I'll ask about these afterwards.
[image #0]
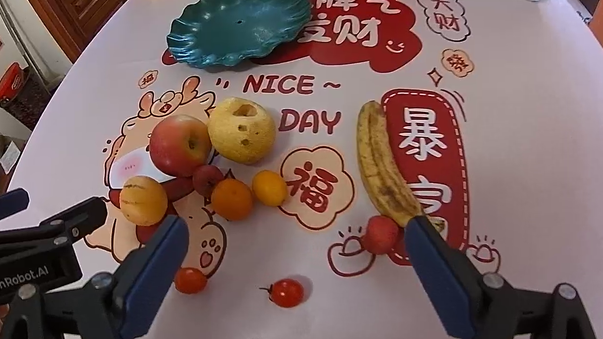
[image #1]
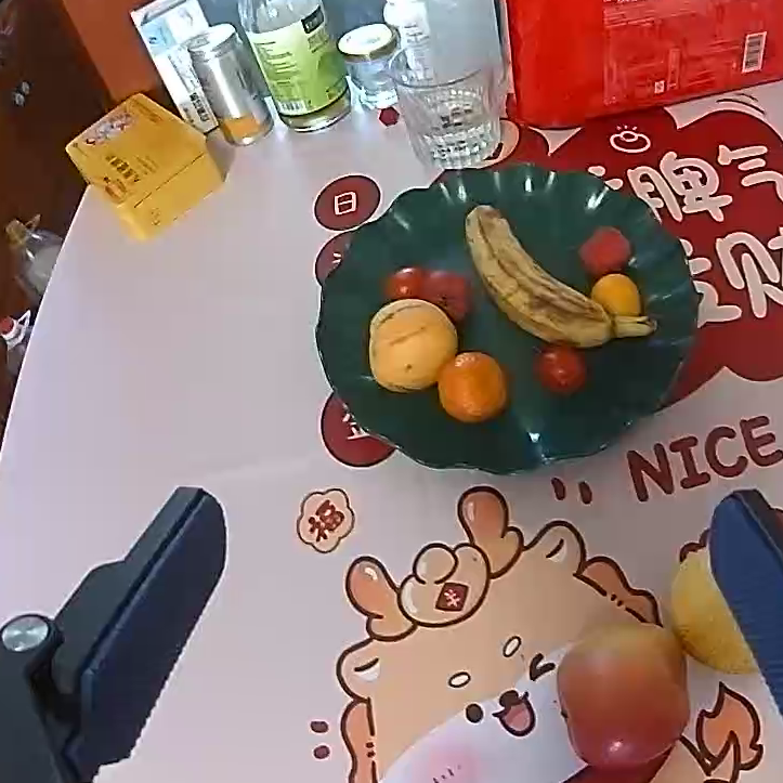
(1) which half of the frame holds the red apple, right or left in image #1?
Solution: right
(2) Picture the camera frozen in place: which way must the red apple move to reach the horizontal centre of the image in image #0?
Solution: right
